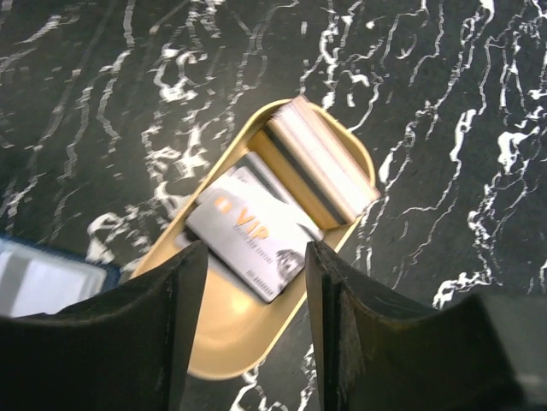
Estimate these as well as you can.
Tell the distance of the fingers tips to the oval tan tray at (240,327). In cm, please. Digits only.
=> 12.8
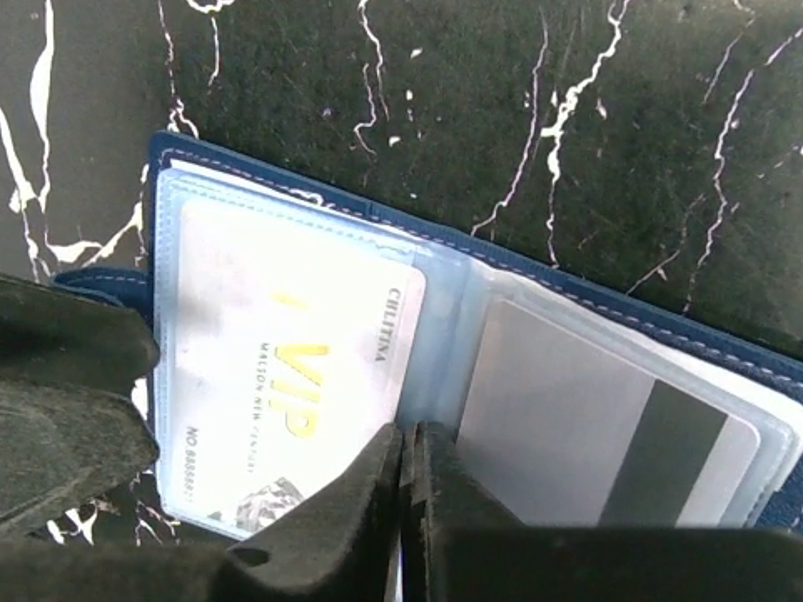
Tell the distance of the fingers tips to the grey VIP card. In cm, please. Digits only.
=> 3.9
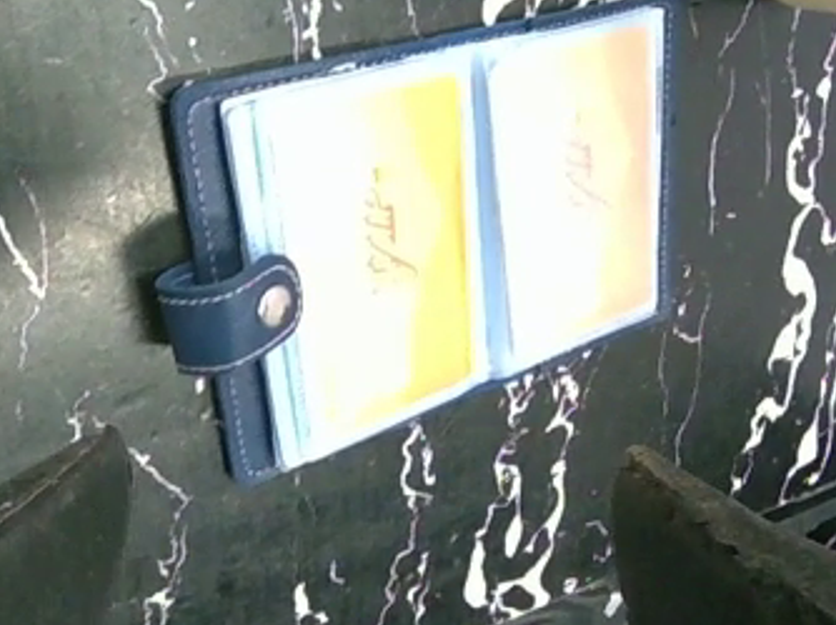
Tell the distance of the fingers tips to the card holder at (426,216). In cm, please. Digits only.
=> 11.2
